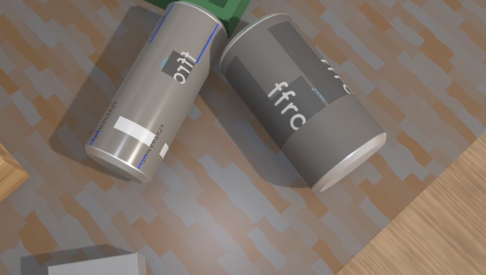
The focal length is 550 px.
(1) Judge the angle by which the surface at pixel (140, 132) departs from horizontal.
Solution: Around 24°
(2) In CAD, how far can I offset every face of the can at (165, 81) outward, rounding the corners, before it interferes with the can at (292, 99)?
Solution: Around 0.6 cm
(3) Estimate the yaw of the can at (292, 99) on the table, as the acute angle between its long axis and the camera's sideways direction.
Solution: Around 54°
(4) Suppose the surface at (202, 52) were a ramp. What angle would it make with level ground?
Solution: Around 48°
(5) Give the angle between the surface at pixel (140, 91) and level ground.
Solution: Around 7°
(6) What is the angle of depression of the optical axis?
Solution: Around 73°
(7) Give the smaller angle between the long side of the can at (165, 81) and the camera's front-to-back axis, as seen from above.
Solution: Around 27°
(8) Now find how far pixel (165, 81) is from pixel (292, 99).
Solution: Around 9.1 cm
